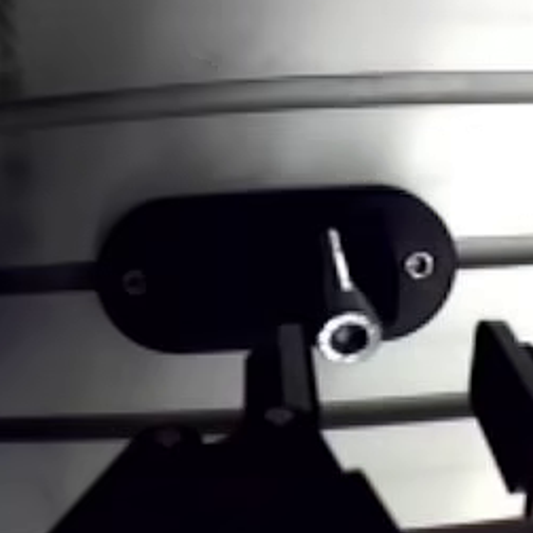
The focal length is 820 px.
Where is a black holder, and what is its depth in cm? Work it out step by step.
Pixel: (206, 271)
Endpoints: (94, 273), (455, 273)
Size in the image = 455 - 94 = 361 px
True size ≈ 10.4 cm
Depth = focal length · true size / size in the image = 820 · 10.4 / 361 = 23.6 cm
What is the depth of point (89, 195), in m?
0.23
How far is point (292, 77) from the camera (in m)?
0.23
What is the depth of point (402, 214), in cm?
22.8
